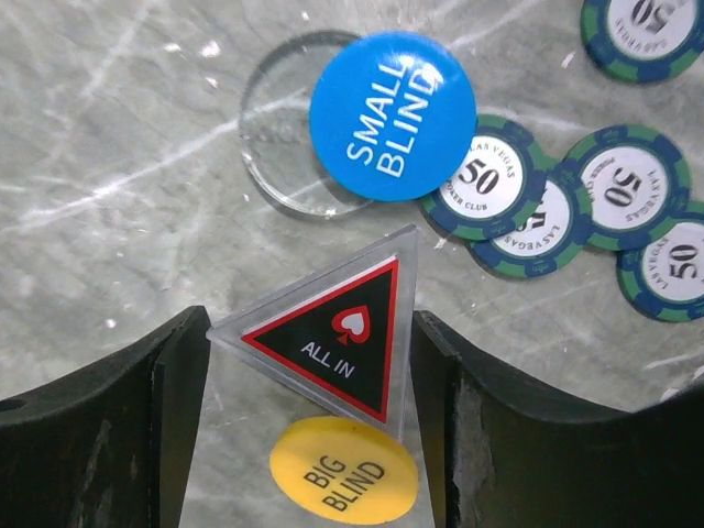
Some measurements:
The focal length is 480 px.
<question>How far are point (669, 308) and point (35, 108) from each other? In inches, please. Roughly is fine. Don't use digits.</question>
<answer>Nine inches</answer>
<question>what is distance between point (398, 98) and point (323, 483)
In inches, please. Roughly is fine. Don't use digits.</question>
<answer>Five inches</answer>
<question>How far back from the lens is point (607, 325)? In inches, please. Roughly is fine. Don't use digits.</question>
<answer>Seven inches</answer>
<question>Point (669, 308) is how far from the camera? In inches, please. Roughly is fine. Don't use digits.</question>
<answer>Six inches</answer>
<question>How far is point (254, 215) from where the picture was taken? In inches, please. Roughly is fine. Don't use digits.</question>
<answer>Six inches</answer>
